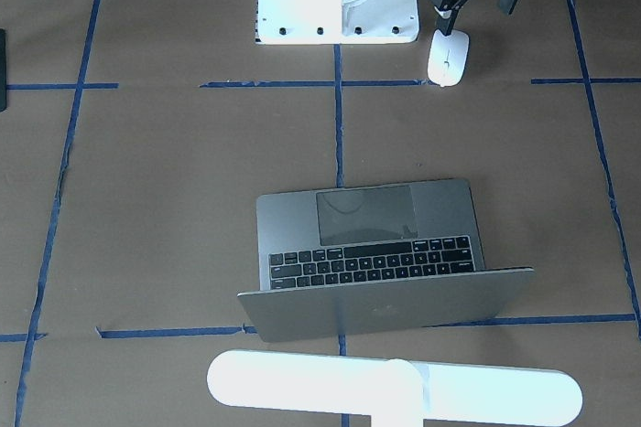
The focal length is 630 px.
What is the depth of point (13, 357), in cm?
80.5
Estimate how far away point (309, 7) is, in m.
1.040
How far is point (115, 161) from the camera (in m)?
0.922
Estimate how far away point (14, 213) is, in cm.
88.3
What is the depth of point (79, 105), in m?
0.962
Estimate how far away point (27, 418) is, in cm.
77.3
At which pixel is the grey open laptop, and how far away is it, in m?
(309, 273), 0.852 m
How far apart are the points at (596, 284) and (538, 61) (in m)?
0.389
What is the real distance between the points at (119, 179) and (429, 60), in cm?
50.4
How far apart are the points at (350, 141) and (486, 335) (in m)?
0.355
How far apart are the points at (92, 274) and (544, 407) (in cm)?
64.6
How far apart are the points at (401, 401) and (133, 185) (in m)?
0.625
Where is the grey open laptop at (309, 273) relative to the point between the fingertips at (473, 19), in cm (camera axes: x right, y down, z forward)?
-20.4, 29.8, 12.2
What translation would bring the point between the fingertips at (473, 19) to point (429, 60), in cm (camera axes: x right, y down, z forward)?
-3.2, -3.4, 27.0
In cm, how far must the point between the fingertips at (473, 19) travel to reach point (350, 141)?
29.4
